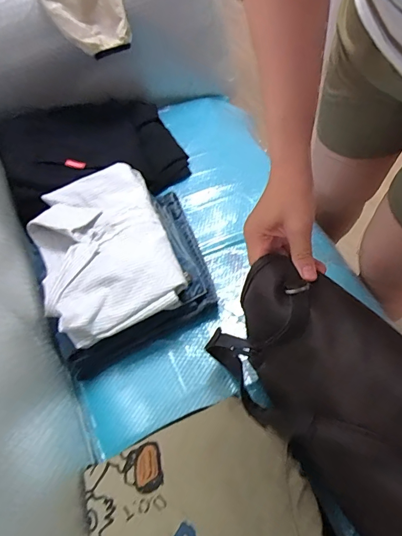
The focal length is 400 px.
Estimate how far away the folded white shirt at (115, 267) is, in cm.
61.8
